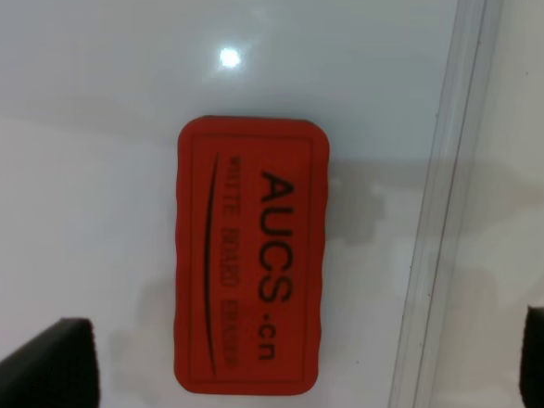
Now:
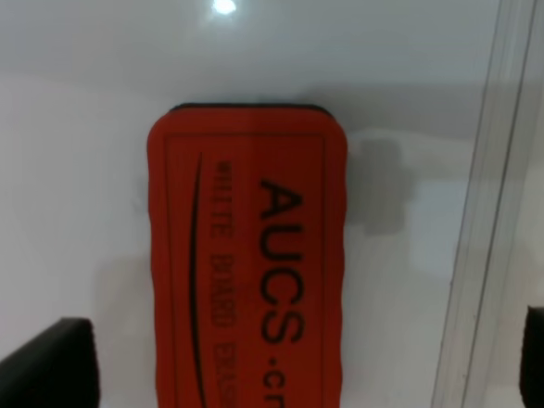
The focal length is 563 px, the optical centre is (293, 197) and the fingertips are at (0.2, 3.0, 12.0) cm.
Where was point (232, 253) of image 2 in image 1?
[238, 228]
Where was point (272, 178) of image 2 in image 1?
[271, 171]
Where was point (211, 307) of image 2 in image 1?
[220, 270]
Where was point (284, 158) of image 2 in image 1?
[281, 155]
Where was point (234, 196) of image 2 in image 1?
[242, 183]
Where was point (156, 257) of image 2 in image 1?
[179, 229]
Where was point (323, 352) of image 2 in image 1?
[307, 311]
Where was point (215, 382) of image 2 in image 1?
[221, 332]
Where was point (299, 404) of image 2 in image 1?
[287, 353]
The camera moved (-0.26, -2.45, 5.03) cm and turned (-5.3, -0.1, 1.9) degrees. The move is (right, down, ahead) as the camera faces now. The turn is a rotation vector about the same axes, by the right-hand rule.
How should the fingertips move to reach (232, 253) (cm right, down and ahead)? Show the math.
Same point in image 1: (238, 228)
Lens distortion: small
Corrected for the turn = (238, 228) rotated by (5.3, 0.1, -1.9) degrees = (239, 178)
Shift in y = 178 - 253 = -75 px
Pixels from centre = 178 - 197 = -19 px
Depth = (focal length * move down - pixels from centre * move ahead) / shift = (563 * (-2.45) - (-19) * 5.03) / (-75) = (-1379.35 - (-95.57)) / (-75) = -1283.78 / (-75) = 17.1 cm
Right of the camera = (x - centre x) * depth / focal length = (232 - 293) * 17.1 / 563 = -1.9 cm
Down from the camera = (y - centre y) * depth / focal length = (253 - 197) * 17.1 / 563 = 1.7 cm
Offset = (right, down, depth) - fingertips = (-1.9, 1.7, 17.1) - (0.2, 3.0, 12.0) = (-2.1, -1.3, 5.1) cm
Is that point where the fingertips would close? no
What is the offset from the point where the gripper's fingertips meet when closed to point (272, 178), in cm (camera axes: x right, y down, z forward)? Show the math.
Same point in image 1: (271, 171)
Lens distortion: small
Corrected for the turn = (271, 171) rotated by (5.3, 0.1, -1.9) degrees = (270, 119)
Shift in y = 119 - 178 = -59 px
Pixels from centre = 119 - 197 = -78 px
Depth = (focal length * move down - pixels from centre * move ahead) / shift = (563 * (-2.45) - (-78) * 5.03) / (-59) = (-1379.35 - (-392.34)) / (-59) = -987.01 / (-59) = 16.7 cm
Right of the camera = (x - centre x) * depth / focal length = (272 - 293) * 16.7 / 563 = -0.6 cm
Down from the camera = (y - centre y) * depth / focal length = (178 - 197) * 16.7 / 563 = -0.6 cm
Offset = (right, down, depth) - fingertips = (-0.6, -0.6, 16.7) - (0.2, 3.0, 12.0) = (-0.8, -3.6, 4.7) cm
Is that point where the fingertips would close? no
